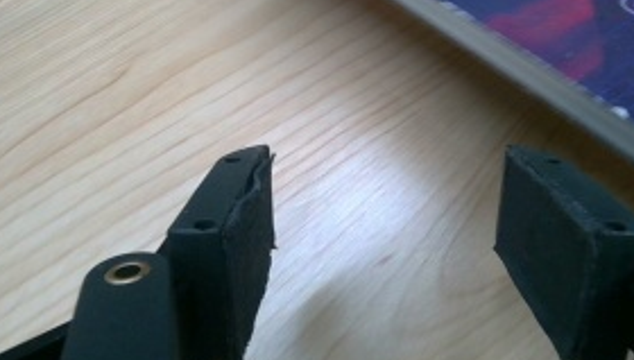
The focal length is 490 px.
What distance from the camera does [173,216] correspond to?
142 mm

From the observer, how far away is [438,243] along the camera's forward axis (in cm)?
12.4

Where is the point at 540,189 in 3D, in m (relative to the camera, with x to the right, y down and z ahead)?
(0.038, 0.002, 0.081)

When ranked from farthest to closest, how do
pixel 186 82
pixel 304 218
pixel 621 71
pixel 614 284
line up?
pixel 186 82, pixel 304 218, pixel 621 71, pixel 614 284

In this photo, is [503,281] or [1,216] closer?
[503,281]

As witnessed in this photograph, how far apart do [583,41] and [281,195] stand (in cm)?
8.4

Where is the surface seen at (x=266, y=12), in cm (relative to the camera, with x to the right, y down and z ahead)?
(-1.9, -6.2, 18.0)

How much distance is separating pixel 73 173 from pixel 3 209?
22 millimetres

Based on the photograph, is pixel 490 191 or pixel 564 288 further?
pixel 490 191

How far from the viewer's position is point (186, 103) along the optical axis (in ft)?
0.536

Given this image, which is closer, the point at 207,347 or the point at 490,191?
the point at 207,347

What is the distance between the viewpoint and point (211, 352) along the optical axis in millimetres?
74

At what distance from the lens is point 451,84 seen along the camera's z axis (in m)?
0.149

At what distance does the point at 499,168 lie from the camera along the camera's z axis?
0.432 feet

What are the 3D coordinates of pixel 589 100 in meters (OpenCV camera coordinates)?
(0.052, -0.015, 0.089)

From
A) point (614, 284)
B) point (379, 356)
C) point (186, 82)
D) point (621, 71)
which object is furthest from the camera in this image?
point (186, 82)

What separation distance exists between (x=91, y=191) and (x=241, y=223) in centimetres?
9.4

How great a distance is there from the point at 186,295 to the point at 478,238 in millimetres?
78

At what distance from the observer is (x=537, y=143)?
0.133 metres

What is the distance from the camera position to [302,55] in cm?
16.6

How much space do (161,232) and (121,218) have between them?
0.014m

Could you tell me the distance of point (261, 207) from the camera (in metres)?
0.089

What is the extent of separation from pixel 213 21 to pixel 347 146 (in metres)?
0.078
